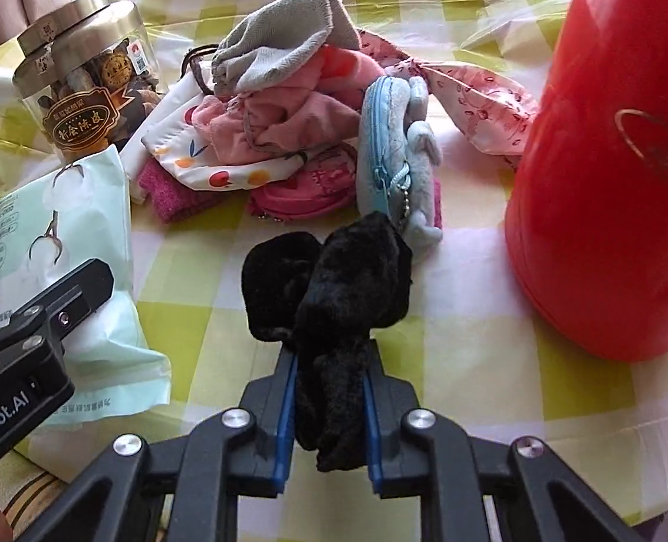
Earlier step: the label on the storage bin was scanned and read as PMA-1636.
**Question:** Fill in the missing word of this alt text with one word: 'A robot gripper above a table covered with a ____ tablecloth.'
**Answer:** Checkered

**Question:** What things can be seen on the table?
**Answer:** There is a jar with a metal lid, a pale green packet, a pile of cloth items and small pouches, a soft black fabric item, and a large red object.

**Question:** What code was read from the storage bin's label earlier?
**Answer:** PMA-1636

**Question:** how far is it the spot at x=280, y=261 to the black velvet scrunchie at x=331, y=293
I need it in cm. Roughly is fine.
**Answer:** 2 cm.

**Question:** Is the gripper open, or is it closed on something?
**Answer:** The gripper is closed on a soft black fabric item.

